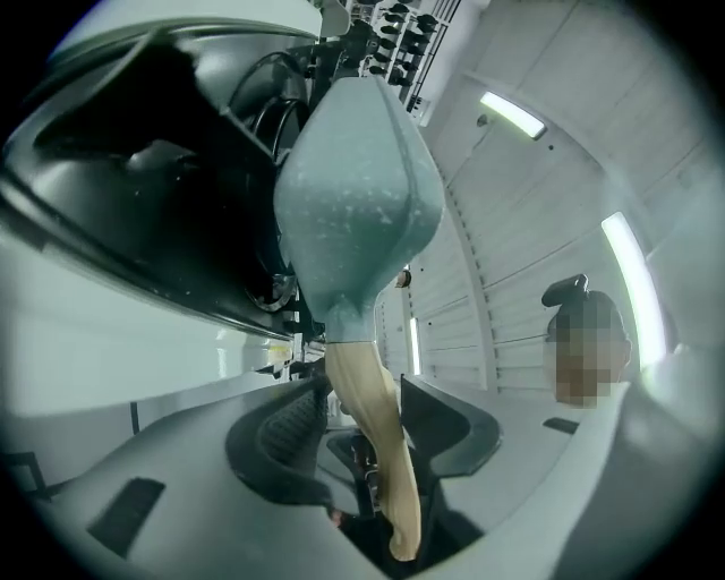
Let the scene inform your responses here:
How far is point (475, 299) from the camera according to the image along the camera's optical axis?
1849mm

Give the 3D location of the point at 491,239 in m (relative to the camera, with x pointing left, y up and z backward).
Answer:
(-1.629, 0.634, -1.810)

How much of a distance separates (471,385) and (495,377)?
0.464 meters

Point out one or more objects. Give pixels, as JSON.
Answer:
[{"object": "handle", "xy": [374, 398]}]

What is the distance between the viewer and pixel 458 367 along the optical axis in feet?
7.361

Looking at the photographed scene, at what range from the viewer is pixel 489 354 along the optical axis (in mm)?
1645

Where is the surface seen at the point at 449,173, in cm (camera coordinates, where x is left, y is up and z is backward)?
(-154.6, 205.6, -249.1)

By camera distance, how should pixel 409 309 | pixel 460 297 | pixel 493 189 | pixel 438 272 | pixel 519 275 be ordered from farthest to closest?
pixel 409 309, pixel 438 272, pixel 460 297, pixel 493 189, pixel 519 275

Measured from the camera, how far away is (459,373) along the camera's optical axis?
219.5 cm

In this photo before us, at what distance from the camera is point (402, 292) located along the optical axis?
12.957ft

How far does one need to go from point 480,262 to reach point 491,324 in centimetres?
82.0

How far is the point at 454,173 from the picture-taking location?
228.8cm

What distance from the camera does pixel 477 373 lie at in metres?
1.872

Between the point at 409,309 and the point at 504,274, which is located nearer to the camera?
the point at 504,274

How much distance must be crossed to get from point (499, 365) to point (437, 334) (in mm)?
1271

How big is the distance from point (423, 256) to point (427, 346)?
5.896 feet

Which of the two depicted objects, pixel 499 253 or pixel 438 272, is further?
pixel 438 272

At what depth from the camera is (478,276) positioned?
1981 millimetres
